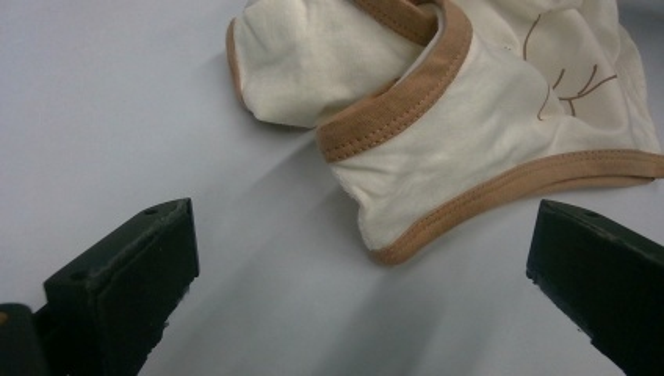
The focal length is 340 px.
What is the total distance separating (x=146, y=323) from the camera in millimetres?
62

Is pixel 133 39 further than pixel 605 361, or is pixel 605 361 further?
pixel 133 39

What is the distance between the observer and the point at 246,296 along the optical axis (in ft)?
0.378

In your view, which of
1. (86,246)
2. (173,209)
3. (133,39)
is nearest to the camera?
(173,209)

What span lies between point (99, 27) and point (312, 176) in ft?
0.421

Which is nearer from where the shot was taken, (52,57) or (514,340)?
(514,340)

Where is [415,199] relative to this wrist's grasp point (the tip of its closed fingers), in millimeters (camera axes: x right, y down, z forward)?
(22, -3, 13)

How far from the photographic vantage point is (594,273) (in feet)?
0.216

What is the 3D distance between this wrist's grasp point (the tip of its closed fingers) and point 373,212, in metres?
0.009

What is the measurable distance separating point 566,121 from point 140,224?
0.185m

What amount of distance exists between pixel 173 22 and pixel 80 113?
2.67 inches

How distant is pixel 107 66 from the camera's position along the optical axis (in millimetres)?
152

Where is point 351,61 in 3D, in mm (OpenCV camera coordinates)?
(8, -49, 133)

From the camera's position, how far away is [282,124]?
153mm

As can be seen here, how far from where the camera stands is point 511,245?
0.470 feet

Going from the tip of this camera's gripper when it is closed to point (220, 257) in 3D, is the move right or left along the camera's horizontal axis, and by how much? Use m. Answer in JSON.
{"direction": "left", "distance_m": 0.049}

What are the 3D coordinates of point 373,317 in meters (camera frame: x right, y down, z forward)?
(0.014, 0.045, 0.119)

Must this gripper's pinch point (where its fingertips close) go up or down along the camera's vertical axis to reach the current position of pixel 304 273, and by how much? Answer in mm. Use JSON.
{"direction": "down", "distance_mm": 23}

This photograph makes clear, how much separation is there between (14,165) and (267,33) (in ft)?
0.346

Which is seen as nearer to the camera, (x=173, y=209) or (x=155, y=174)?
(x=173, y=209)

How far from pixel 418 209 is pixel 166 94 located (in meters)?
0.119

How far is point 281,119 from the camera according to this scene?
144 millimetres

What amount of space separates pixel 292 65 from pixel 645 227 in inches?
7.11

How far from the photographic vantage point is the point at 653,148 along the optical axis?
0.594 ft

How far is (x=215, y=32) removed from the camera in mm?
175

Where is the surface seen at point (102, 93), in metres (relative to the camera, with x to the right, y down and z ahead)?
(-0.098, -0.041, 0.145)

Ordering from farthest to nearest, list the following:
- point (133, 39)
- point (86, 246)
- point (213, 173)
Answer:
1. point (133, 39)
2. point (213, 173)
3. point (86, 246)
